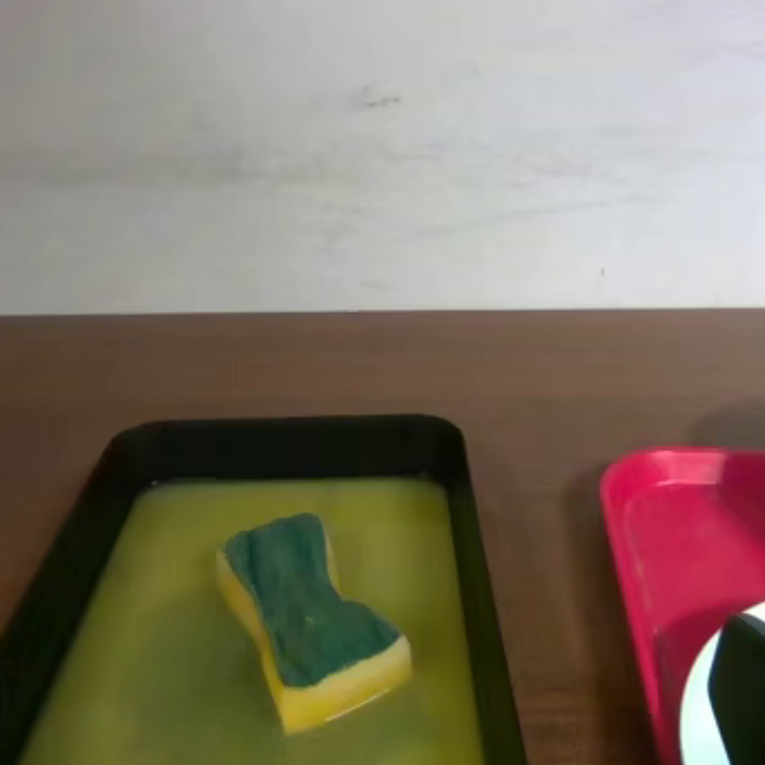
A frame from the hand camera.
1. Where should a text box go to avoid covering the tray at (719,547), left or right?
Left.
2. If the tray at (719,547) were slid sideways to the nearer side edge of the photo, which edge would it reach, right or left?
Right.
